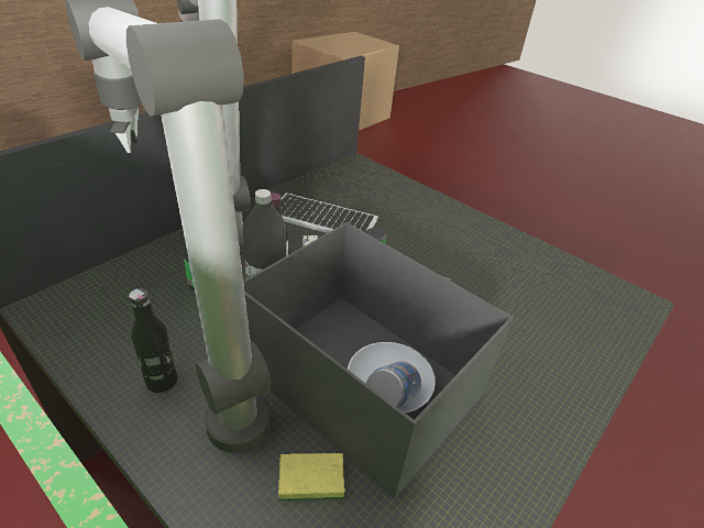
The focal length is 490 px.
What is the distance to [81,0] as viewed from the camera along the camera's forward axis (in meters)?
0.778

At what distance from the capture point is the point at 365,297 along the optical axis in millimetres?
1127

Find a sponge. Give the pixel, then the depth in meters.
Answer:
(311, 476), 0.821 meters

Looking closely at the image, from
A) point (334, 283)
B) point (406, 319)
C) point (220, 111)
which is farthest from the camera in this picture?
point (334, 283)

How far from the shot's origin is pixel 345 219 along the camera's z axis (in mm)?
1435

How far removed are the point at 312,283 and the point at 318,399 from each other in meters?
0.289

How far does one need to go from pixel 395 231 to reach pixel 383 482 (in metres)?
0.767

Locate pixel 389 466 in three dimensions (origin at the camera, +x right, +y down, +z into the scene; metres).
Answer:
(0.061, 0.325, 0.789)

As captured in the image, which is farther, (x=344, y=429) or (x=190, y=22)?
(x=344, y=429)

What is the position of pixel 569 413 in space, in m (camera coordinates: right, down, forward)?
(0.435, 0.299, 0.988)

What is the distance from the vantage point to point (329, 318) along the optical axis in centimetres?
113.8

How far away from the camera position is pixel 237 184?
119.4 centimetres

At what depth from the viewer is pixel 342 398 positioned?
2.608 ft

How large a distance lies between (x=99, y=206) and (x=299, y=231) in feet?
1.667

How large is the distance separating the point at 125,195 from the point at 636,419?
1.835 metres

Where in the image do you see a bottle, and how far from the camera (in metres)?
(152, 344), 0.871 metres

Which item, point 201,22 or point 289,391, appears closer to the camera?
point 201,22

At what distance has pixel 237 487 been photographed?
0.822 m

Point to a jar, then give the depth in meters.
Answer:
(396, 382), 0.864 meters

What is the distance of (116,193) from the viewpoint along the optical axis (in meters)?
1.169

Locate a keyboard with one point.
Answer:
[322,215]
